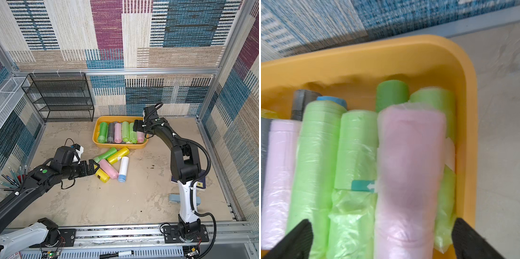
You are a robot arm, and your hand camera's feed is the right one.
Estimate how far from the lens the pink roll at pixel column 410, row 172 is. [inches] Reply in plain English. The depth of the pink roll at pixel column 410, row 172 is 4.6 inches.
Sideways adjustment for the pink roll at pixel column 410, row 172? [inches] Reply in plain English. Relative to the jaws, the side-to-side position of the pink roll at pixel column 410, row 172 is 0.8 inches to the right.
Which way, up or down in the wrist camera picture, should the jaws move so they point straight at the pink roll at pixel column 410, row 172? Reply in plain English. Seen from the hand camera, aiming at the pink roll at pixel column 410, row 172 calls for a shift up.
